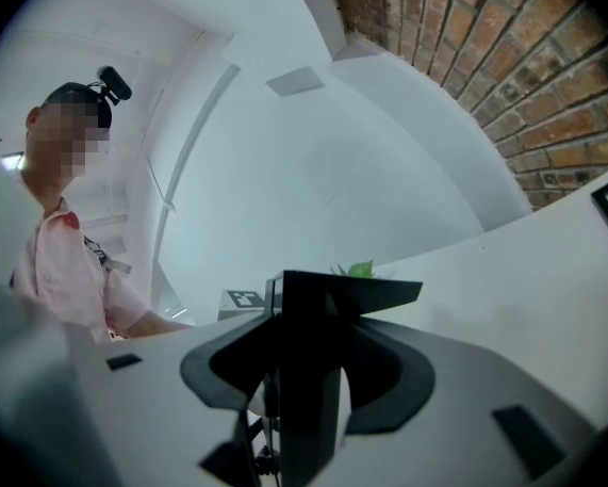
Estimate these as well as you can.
Input: Let me know the depth of the spot at pixel (183, 248). In mm, please.
Output: approximately 1303 mm
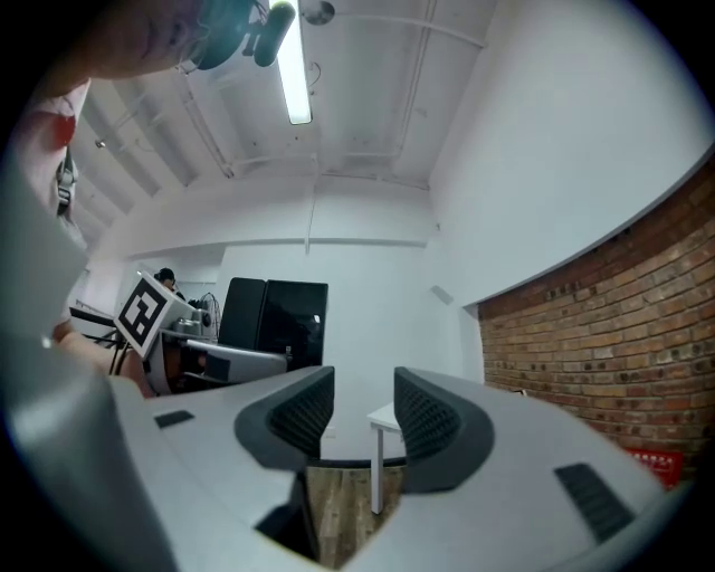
Input: Let me know the depth of the spot at pixel (304, 150). In mm, please.
Output: approximately 1870 mm
